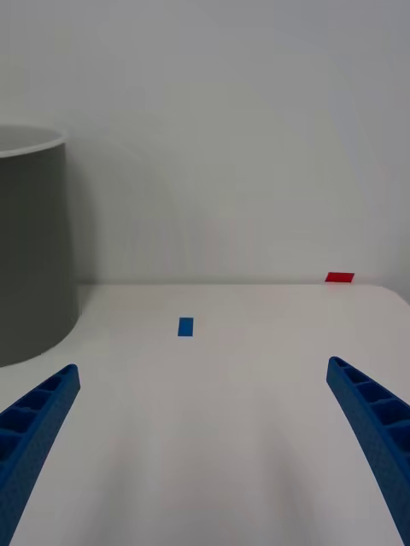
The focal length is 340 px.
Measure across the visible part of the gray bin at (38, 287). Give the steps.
True size ≈ 26.9 cm
Edges: (39, 128), (39, 353)
Size in the image = 353 − 128 = 225 px
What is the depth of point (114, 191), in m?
0.456
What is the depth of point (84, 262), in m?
0.513
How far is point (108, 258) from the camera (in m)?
0.512
